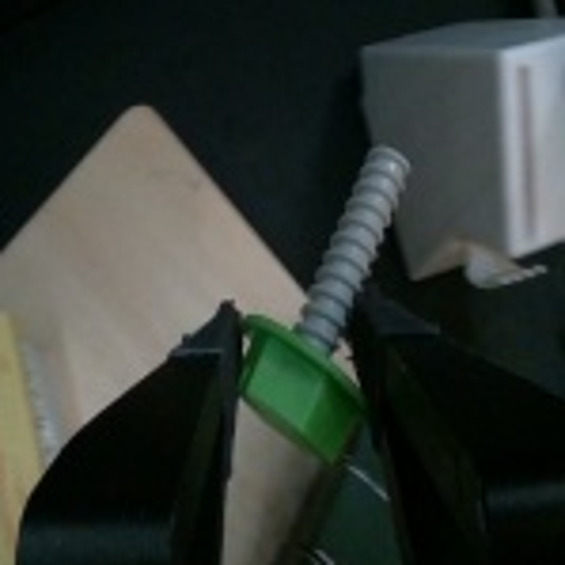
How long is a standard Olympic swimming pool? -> A standard Olympic swimming pool is 50 metres long.
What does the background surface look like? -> A dark, nearly black surface.
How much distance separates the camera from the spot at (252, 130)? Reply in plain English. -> 36.8cm from the camera.
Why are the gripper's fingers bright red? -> The gripper's fingers are not red; they are black.
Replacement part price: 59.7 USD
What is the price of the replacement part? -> The replacement part costs 59.7 USD.
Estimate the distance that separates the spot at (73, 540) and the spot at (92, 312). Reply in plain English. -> Looks like 28.1cm.
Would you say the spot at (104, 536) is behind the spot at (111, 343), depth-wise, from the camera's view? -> No.
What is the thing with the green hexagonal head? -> It looks like a large toy bolt or screw.
